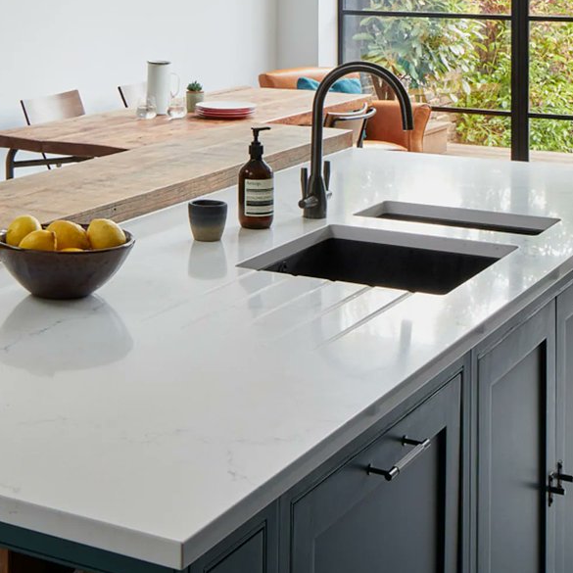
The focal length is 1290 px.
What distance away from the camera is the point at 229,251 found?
2.55 metres

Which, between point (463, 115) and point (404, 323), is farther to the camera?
point (463, 115)

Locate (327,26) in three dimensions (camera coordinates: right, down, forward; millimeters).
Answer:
(276, -1747, 8569)

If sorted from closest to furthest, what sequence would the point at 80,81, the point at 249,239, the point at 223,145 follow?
the point at 249,239, the point at 223,145, the point at 80,81

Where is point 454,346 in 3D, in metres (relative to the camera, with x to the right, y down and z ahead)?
(0.25, 0.09, 1.89)

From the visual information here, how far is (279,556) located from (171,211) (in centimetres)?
155

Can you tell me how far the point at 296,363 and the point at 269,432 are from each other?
0.29 metres

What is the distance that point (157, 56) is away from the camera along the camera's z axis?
7.46 metres

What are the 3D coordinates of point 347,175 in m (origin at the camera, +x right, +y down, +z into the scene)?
(0.16, -0.29, 3.38)

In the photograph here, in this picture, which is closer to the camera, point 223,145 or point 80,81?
point 223,145

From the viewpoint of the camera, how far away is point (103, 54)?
23.0 feet

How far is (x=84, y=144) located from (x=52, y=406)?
3.54 metres

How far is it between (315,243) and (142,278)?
51 centimetres

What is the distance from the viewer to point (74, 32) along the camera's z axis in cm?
680

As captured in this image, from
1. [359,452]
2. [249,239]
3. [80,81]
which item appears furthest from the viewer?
[80,81]

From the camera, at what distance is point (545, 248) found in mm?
2511

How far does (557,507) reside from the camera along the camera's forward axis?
8.04ft

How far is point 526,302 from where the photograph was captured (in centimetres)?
220

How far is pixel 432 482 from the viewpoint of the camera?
189cm

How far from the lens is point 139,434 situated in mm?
1579

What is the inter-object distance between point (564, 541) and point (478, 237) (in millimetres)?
635

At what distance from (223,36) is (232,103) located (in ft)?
7.10

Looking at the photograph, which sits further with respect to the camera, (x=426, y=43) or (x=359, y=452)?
(x=426, y=43)
